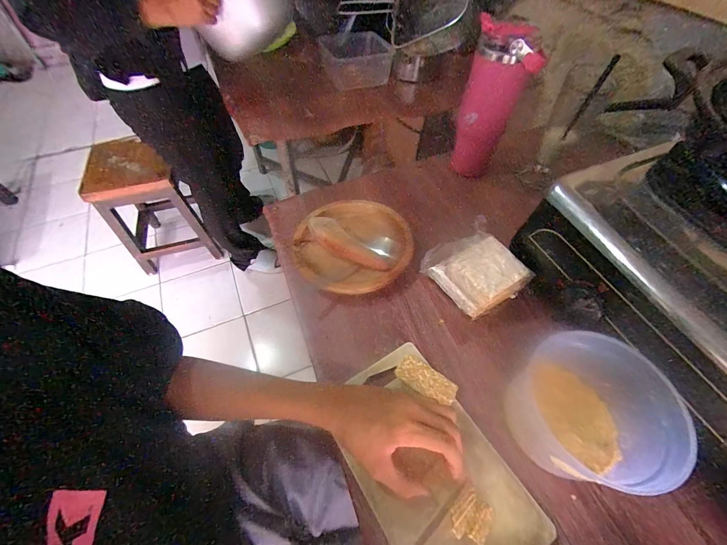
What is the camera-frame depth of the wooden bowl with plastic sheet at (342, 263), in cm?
50.7
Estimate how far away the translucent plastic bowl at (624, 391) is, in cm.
33.6
